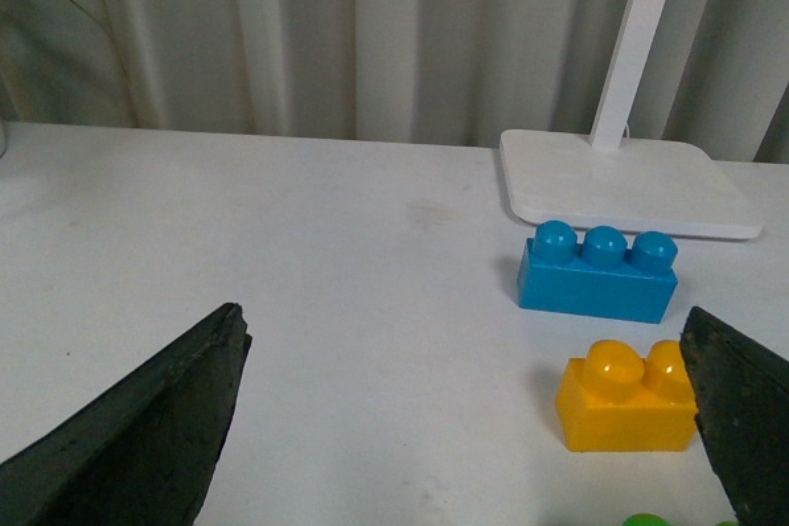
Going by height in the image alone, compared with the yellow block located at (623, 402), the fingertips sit higher.
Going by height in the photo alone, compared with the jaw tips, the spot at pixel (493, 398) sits lower.
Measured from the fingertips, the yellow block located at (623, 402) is 0.20 m away.
